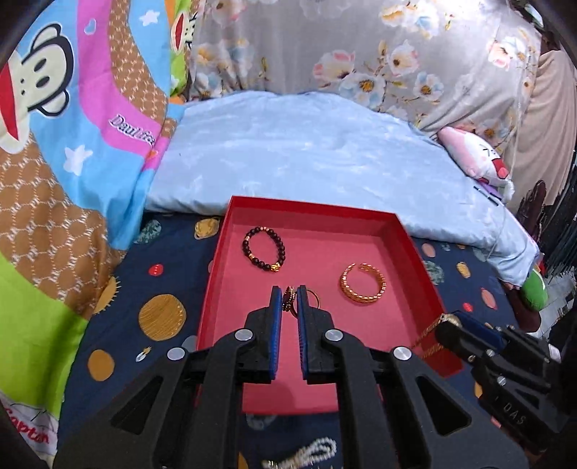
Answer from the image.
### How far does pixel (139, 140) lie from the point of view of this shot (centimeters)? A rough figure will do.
Its depth is about 31cm.

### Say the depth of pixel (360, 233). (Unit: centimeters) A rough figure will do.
Pixel (360, 233) sits about 32cm away.

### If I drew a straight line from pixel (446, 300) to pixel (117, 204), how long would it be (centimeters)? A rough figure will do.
Roughly 48cm.

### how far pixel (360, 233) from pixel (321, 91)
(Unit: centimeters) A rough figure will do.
About 85cm, straight-line.

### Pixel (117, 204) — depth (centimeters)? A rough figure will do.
23cm or so.

